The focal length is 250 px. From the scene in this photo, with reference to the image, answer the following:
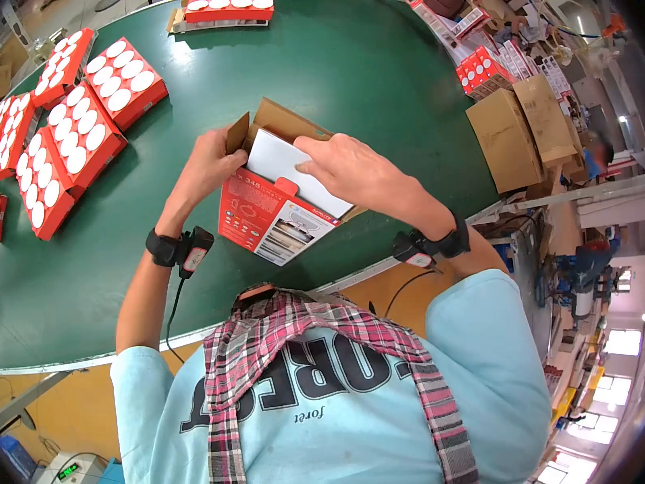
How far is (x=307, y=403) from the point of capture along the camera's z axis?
17.9 centimetres

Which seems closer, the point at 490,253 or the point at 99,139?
the point at 490,253

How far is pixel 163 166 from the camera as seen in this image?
549mm

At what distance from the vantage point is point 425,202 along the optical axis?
23.9cm

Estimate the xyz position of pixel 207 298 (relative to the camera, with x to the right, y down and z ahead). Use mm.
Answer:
(-300, 151, 595)

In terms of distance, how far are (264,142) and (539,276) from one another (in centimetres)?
158.4

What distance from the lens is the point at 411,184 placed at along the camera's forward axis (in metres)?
0.237

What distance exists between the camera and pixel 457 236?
9.93 inches

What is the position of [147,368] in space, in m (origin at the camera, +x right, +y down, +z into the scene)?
(-0.193, 0.147, 0.201)

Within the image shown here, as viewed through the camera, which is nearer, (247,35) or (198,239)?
(198,239)

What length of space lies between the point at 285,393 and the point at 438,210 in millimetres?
234

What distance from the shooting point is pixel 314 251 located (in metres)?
0.659

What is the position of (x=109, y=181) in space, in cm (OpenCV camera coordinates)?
(-57.6, -15.9, 47.4)

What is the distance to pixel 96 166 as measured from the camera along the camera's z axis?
1.391ft

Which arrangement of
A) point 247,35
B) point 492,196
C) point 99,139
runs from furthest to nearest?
1. point 492,196
2. point 247,35
3. point 99,139

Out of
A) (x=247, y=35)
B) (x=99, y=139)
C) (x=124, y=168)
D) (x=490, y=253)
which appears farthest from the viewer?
(x=247, y=35)

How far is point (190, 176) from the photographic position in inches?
9.75

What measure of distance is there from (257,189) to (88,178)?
54.1 centimetres

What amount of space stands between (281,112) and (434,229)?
23.4 centimetres

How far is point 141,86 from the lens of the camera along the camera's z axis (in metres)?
0.428

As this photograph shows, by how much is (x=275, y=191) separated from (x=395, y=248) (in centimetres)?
17.4

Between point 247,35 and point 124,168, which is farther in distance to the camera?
point 247,35

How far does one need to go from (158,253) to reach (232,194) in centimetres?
17.5
